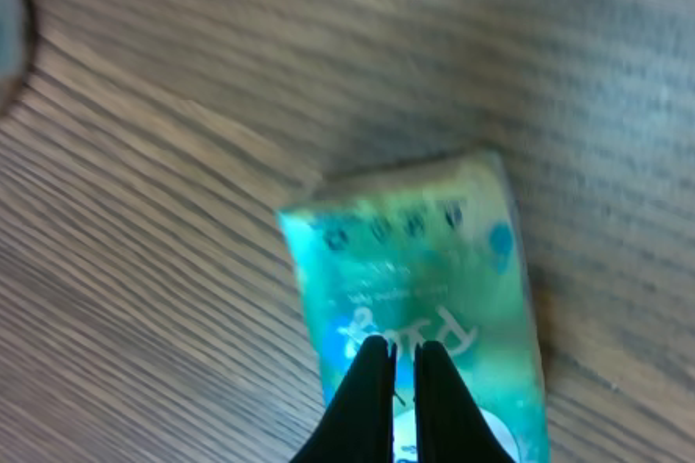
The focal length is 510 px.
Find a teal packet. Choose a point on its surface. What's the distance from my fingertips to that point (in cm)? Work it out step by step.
Where the fingertips would meet: pixel (417, 365), depth ≈ 9.5 cm
Teal packet: pixel (403, 235), depth ≈ 10.7 cm
Ahead = object depth - fingertip depth = 10.7 - 9.5 = 1.2 cm
Right of the fingertips ≈ -0.3 cm
Down from the fingertips ≈ -2.3 cm
Distance = sqrt(ahead^2 + right^2 + down^2) = sqrt(1.2^2 + (-0.3)^2 + (-2.3)^2) = 2.6 cm
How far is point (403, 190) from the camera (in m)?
0.11
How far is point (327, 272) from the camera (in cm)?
10.9
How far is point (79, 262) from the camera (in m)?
0.16
